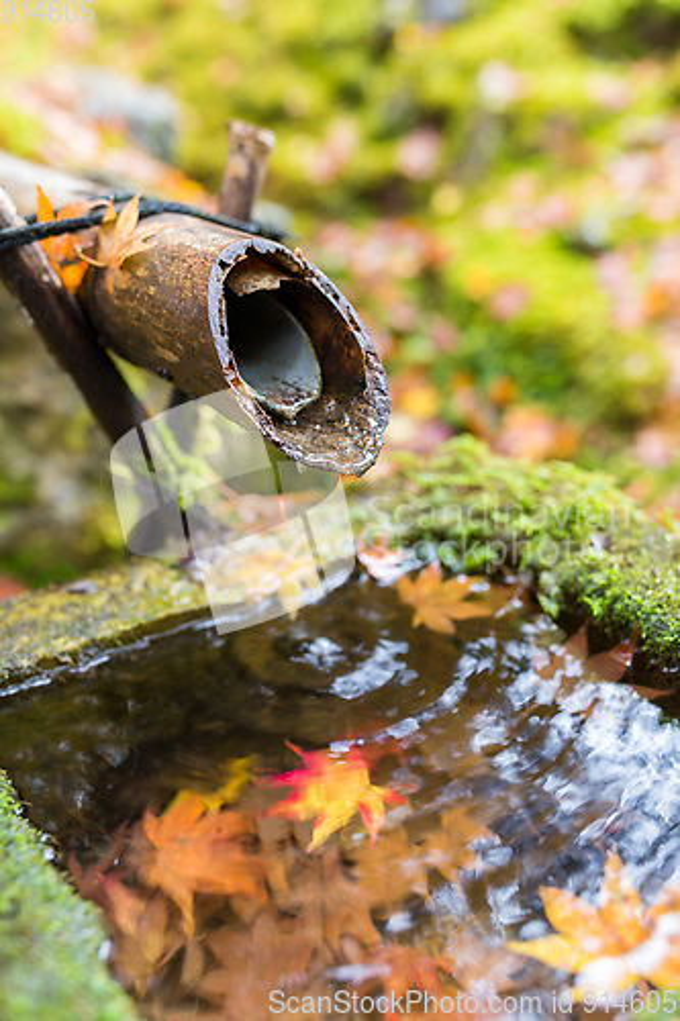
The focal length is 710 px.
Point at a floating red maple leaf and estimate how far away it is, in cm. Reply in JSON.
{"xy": [333, 793], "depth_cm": 30.1}
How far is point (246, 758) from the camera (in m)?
0.314
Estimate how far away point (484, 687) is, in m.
0.337
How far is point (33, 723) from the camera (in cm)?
32.3
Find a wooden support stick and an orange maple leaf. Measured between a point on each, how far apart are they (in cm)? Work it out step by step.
Wooden support stick: pixel (244, 168), depth ≈ 40.7 cm
Orange maple leaf: pixel (199, 854), depth ≈ 28.0 cm
Offset across the image ≈ 33.4 cm
Depth offset = 40.7 - 28.0 = 12.7 cm
Straight-line distance = √(offset across the image² + depth offset²) = √(33.4² + 12.7²) = 35.7 cm
